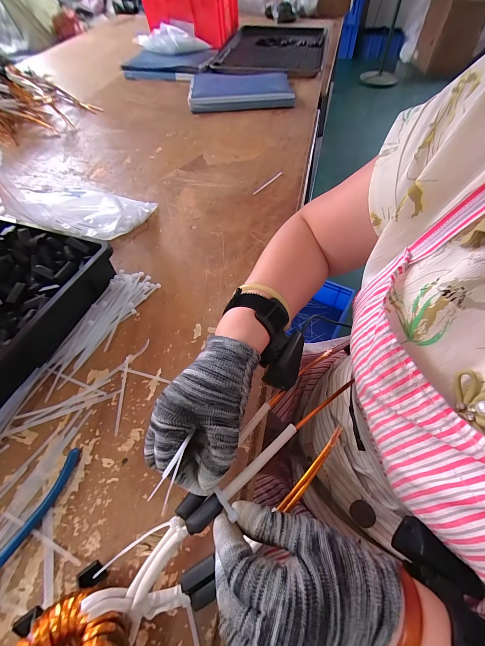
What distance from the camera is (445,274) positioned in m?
0.181

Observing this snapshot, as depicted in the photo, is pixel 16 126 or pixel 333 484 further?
pixel 16 126

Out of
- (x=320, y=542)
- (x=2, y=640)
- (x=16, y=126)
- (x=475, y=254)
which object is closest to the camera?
(x=475, y=254)

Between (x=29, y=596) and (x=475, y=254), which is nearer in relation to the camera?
(x=475, y=254)

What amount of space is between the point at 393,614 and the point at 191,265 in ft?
1.524

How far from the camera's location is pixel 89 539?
10.61 inches

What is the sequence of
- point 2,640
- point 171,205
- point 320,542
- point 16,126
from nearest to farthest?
point 320,542 → point 2,640 → point 171,205 → point 16,126

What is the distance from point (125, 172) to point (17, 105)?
43.4 centimetres

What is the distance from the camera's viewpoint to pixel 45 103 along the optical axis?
30.94 inches

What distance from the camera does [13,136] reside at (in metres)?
0.780

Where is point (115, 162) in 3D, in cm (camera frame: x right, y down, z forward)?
(-30.0, -38.4, 68.3)

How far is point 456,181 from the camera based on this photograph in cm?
18.0

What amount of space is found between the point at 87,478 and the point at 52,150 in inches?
31.96

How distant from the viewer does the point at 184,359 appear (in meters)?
0.374

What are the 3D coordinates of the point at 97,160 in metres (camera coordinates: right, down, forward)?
(-0.346, -0.391, 0.689)

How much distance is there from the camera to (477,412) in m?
0.159

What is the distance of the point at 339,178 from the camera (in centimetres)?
201.8

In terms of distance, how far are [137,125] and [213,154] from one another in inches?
11.48

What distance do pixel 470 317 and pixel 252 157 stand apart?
63.3 cm

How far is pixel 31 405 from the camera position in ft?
1.158

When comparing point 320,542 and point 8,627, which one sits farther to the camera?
point 8,627

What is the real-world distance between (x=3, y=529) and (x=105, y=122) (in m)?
0.941

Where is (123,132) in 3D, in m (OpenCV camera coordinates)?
(-0.317, -0.515, 0.772)
